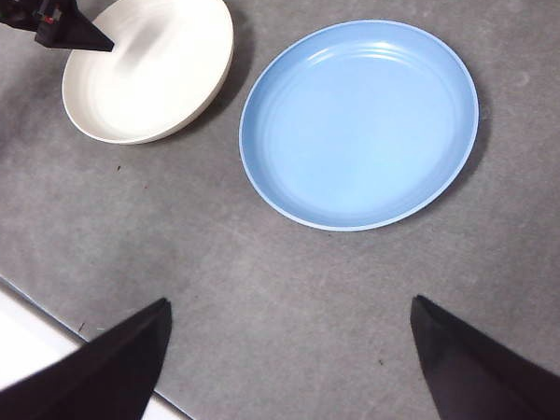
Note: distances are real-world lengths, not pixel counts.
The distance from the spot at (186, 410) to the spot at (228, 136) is 9.6 in.
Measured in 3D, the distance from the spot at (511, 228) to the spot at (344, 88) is 7.2 in.
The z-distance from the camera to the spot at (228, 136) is 16.3 in.
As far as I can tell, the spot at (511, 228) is 12.3 in from the camera.
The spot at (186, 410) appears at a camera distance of 13.2 in.
